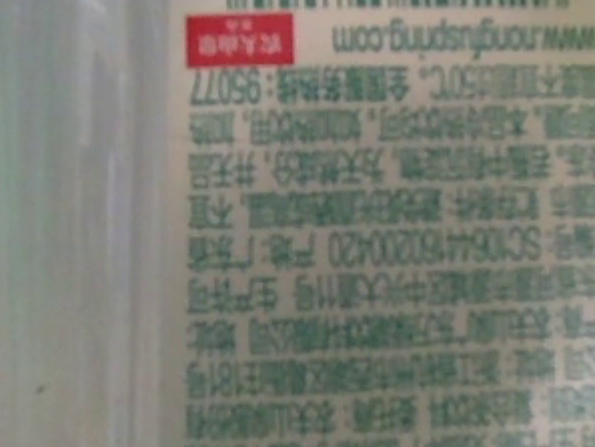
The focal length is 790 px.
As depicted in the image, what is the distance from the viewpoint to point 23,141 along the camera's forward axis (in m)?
0.281

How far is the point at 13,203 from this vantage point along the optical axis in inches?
10.57

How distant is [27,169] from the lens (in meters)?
0.275

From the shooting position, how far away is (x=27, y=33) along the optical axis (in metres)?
0.304

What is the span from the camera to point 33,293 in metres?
0.254
